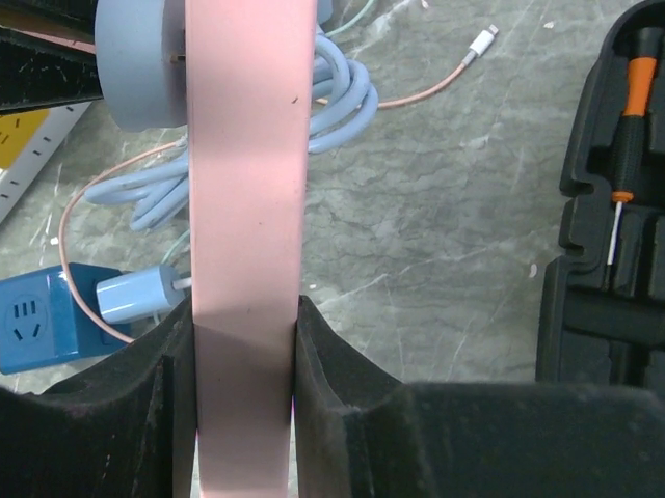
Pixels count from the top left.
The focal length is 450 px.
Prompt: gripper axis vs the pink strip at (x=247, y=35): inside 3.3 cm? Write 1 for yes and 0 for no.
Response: 0

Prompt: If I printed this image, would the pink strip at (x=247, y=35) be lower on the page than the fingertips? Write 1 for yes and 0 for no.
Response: 0.

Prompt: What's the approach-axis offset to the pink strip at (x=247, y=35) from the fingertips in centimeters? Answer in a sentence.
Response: The along-axis distance from the fingertips to the pink strip at (x=247, y=35) works out to 1.2 cm.

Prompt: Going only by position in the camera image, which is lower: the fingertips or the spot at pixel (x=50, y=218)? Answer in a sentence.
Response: In the camera image, the fingertips appear lower than the spot at pixel (x=50, y=218).

